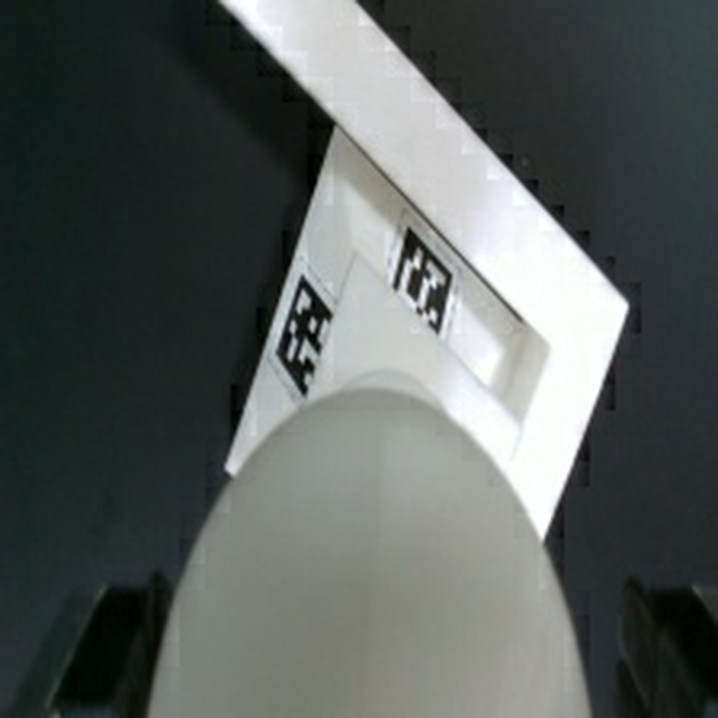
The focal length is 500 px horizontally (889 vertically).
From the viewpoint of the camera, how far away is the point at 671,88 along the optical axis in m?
0.20

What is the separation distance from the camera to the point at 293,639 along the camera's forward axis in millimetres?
63

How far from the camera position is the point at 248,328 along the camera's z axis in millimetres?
199

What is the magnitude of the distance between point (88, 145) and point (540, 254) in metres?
0.16

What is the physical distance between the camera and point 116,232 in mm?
192

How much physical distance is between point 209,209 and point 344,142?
0.179ft

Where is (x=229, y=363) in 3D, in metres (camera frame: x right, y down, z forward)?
(-0.053, 0.002, 0.200)

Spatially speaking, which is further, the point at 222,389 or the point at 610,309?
the point at 222,389

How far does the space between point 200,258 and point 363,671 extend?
0.15 metres

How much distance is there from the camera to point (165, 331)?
0.648ft

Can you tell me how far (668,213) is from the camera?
20.1cm

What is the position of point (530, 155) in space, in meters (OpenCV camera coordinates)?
(0.064, -0.043, 0.196)

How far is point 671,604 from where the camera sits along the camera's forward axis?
8.6 cm

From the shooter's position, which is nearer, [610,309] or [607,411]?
[610,309]

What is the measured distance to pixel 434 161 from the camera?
164mm

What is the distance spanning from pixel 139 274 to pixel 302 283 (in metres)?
0.07

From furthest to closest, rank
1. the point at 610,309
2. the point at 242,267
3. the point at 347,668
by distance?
the point at 242,267, the point at 610,309, the point at 347,668

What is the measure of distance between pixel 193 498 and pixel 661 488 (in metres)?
0.20

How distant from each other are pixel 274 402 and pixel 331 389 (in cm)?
5.3

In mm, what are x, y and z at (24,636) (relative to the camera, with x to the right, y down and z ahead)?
(-141, 66, 210)

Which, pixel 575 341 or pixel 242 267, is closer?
pixel 575 341

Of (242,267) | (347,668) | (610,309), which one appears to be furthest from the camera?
(242,267)

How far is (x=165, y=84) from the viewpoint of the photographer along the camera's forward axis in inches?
7.37
